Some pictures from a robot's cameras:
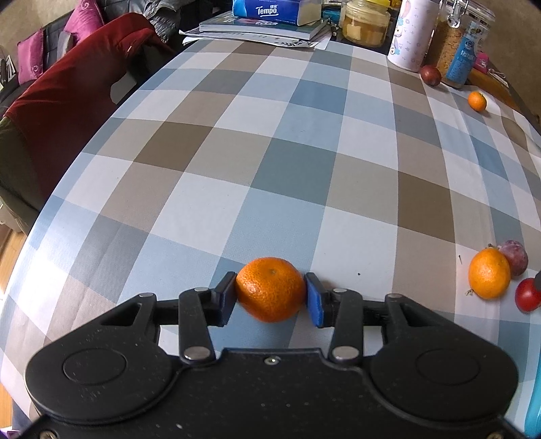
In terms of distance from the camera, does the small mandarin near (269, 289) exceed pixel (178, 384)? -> yes
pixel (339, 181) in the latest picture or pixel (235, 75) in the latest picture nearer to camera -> pixel (339, 181) in the latest picture
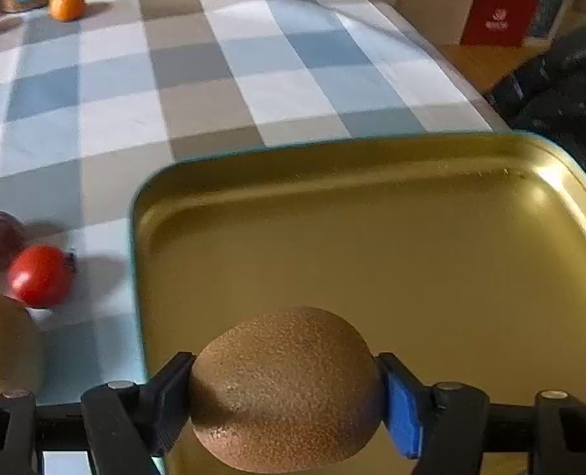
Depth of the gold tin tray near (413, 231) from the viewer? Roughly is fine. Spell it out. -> two hundred ninety-six millimetres
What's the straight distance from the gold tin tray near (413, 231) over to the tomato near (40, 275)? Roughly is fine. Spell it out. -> two hundred nineteen millimetres
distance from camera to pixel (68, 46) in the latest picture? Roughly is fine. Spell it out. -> four hundred millimetres
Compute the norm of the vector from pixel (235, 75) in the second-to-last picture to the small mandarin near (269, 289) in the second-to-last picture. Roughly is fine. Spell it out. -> two hundred ninety-eight millimetres
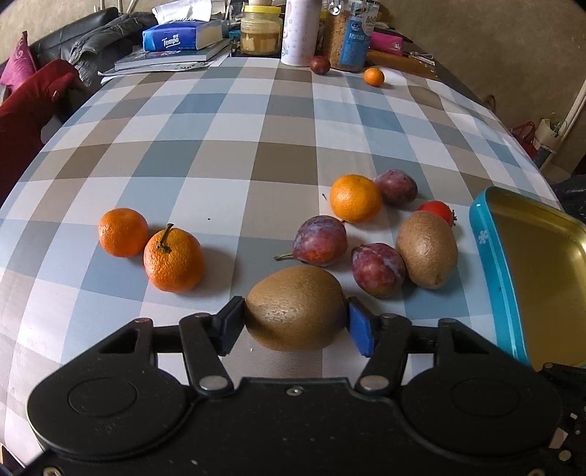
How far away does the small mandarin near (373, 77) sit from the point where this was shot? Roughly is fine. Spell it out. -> four hundred seventeen millimetres
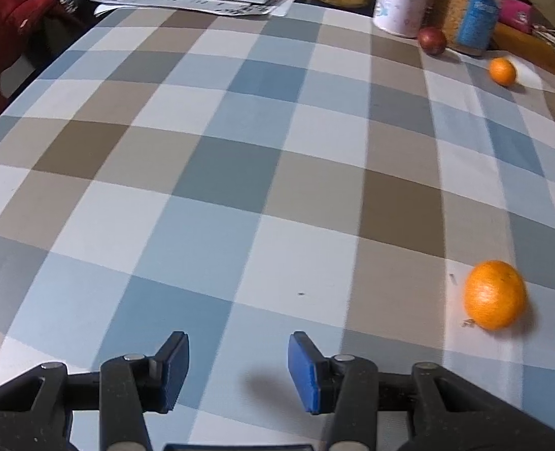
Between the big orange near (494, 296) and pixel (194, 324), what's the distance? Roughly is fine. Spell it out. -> one hundred seventy-three millimetres
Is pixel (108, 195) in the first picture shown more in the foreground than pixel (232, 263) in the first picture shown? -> no
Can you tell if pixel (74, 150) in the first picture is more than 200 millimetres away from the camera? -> yes
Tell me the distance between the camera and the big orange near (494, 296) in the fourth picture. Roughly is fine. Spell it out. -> one hundred ninety-one millimetres
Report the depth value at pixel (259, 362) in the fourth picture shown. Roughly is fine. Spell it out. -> one hundred ninety-two millimetres
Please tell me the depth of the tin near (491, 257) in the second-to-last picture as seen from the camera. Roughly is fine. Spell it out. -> one hundred ninety-nine millimetres
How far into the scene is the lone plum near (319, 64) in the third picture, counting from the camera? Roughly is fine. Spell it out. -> four hundred sixteen millimetres
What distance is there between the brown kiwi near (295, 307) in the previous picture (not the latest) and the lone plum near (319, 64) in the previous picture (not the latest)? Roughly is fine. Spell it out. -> four hundred forty-nine millimetres
